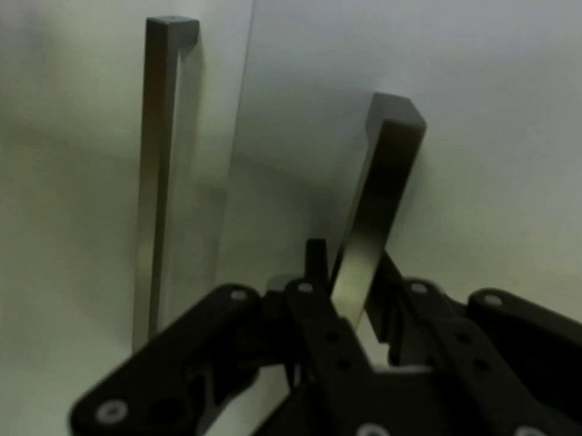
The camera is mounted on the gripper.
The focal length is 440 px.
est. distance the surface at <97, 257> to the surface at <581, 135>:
30.8 cm
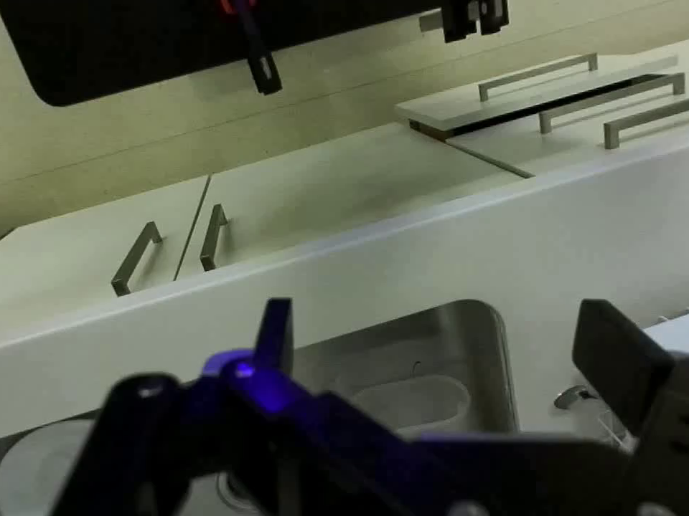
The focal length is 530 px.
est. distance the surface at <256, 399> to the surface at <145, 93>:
133.9 cm
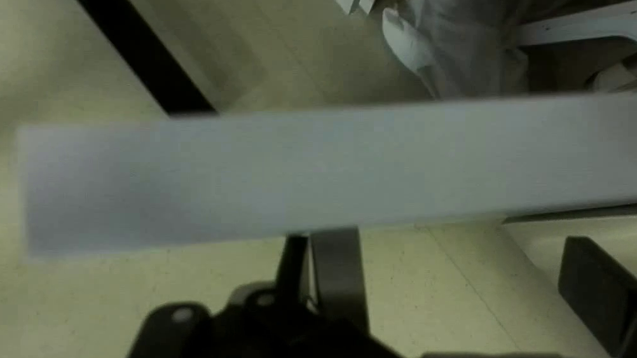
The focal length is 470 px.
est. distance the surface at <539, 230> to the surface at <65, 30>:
93.3 cm
